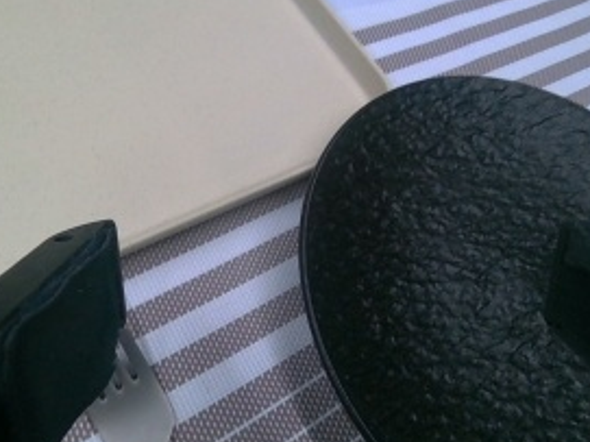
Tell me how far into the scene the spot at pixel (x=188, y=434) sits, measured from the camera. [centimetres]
I'd estimate 16.4 cm.

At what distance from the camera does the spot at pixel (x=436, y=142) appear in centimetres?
The depth is 22.6 cm.

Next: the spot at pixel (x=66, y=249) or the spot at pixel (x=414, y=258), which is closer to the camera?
The spot at pixel (x=66, y=249) is closer to the camera.

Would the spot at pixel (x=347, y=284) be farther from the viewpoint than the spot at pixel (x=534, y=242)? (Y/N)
N.

